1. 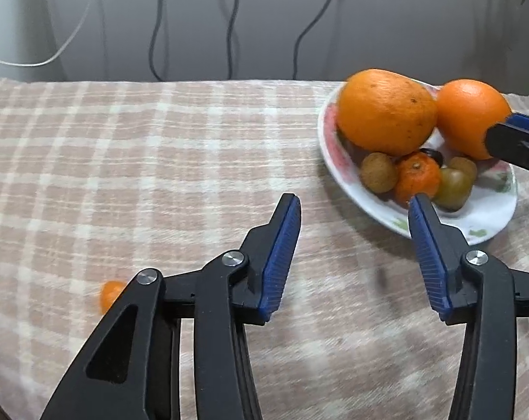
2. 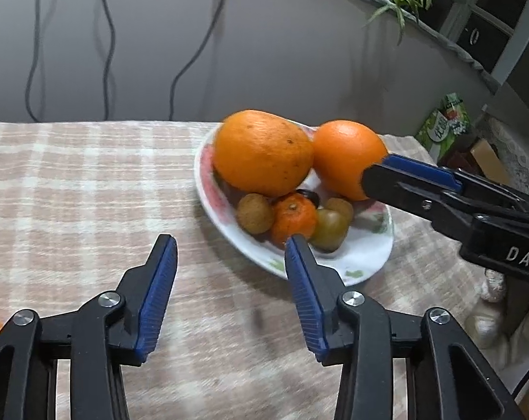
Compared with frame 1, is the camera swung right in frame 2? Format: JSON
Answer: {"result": "yes"}
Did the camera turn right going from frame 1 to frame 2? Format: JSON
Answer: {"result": "yes"}
